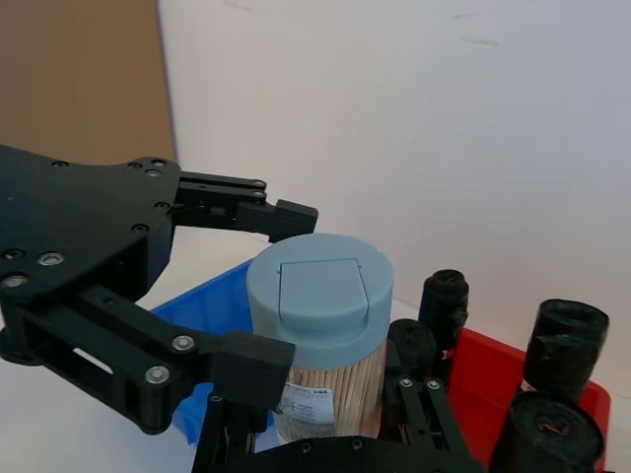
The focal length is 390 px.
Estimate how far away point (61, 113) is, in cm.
63.2
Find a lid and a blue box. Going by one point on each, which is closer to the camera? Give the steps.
Lid: pixel (318, 286), depth ≈ 11.4 cm
Blue box: pixel (215, 307), depth ≈ 49.3 cm
Depths: 11.4 < 49.3
Answer: lid
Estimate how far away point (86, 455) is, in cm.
35.7
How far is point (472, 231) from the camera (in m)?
0.473
